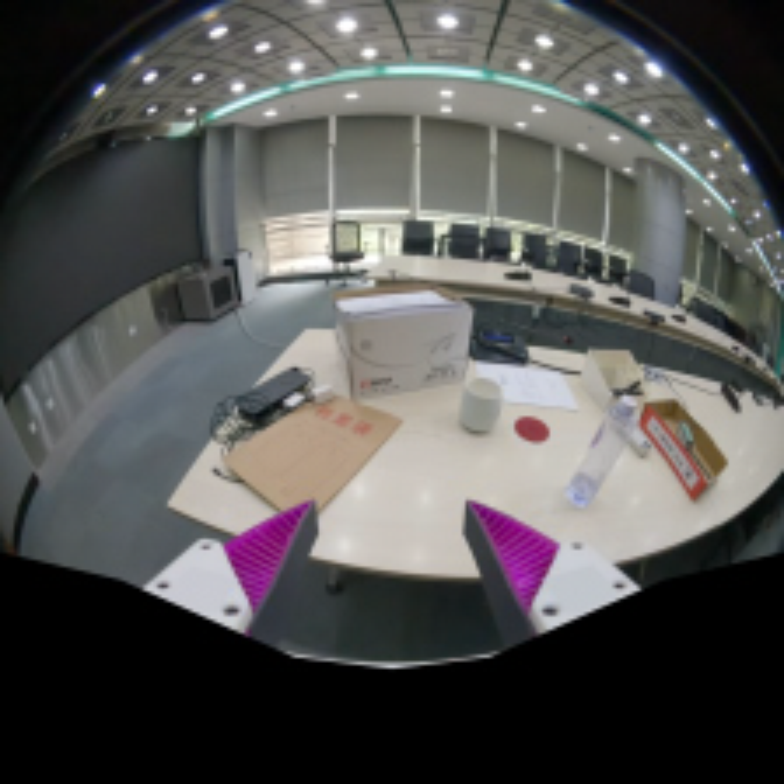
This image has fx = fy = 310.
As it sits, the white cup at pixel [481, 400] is 9.9 centimetres tall.
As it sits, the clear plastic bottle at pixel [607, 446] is 22.7 centimetres tall.
